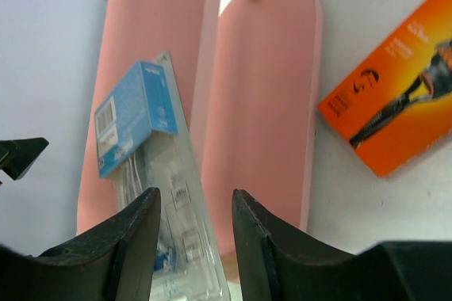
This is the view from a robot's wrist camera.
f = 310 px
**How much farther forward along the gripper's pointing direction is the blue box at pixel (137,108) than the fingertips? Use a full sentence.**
Counting only the direction the gripper points, the blue box at pixel (137,108) is ahead of the jaw tips by 0.091 m.

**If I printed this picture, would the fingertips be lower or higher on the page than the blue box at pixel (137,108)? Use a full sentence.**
In the picture, the fingertips appear lower than the blue box at pixel (137,108).

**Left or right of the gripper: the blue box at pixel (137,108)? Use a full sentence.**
The blue box at pixel (137,108) lies to the gripper's left.

